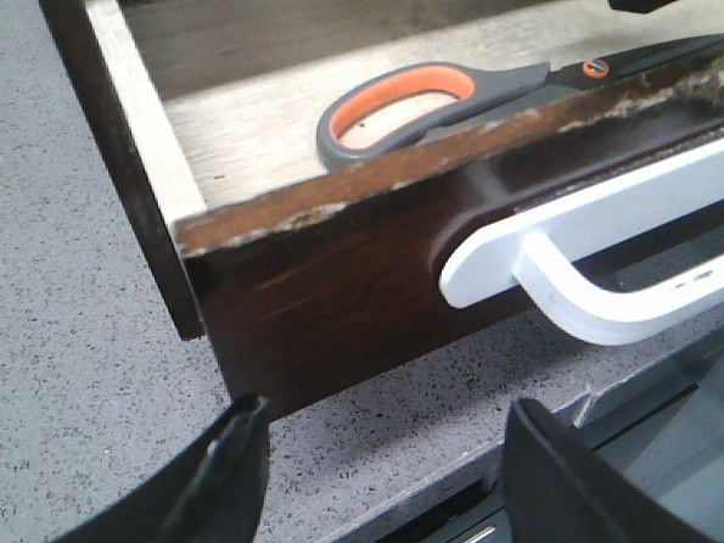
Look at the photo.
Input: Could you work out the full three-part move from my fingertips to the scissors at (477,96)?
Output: 4.1 cm right, 5.0 cm up and 17.4 cm forward, gripper frame.
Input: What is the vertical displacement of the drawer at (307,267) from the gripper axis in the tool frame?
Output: Around 2.9 cm up, I think.
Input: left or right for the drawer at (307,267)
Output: Left, that's it.
